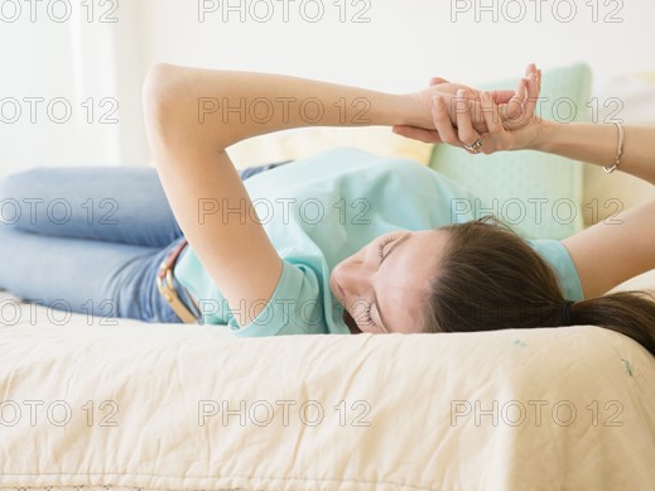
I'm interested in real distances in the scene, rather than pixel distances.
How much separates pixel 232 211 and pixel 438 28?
1727mm

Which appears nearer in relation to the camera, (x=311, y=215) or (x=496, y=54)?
(x=311, y=215)

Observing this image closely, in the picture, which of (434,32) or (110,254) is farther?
(434,32)

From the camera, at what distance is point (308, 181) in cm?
156

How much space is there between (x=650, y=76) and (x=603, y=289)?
3.13ft

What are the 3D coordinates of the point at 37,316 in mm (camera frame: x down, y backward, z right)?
(130, -1569, -533)

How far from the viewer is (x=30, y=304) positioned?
1.75 metres

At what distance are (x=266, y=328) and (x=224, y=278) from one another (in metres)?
0.09

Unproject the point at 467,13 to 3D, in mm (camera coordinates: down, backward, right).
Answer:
(-688, -2542, 415)

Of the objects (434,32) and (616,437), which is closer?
(616,437)

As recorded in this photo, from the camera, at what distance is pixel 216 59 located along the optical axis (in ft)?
10.1

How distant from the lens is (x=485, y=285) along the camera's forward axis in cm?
103

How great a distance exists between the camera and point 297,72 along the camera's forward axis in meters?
2.89

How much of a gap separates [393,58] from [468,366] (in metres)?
2.09

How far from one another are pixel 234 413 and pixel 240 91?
1.41ft

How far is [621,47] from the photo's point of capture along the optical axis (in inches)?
91.9

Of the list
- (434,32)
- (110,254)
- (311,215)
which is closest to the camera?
(311,215)

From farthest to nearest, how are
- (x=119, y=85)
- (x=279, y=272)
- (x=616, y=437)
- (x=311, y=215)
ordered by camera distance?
1. (x=119, y=85)
2. (x=311, y=215)
3. (x=279, y=272)
4. (x=616, y=437)

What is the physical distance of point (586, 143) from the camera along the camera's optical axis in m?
1.24

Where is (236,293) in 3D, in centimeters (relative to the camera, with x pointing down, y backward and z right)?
(6, -111, -12)

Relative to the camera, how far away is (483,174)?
2004 mm

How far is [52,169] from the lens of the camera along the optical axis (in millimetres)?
1877

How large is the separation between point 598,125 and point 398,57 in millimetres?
1508
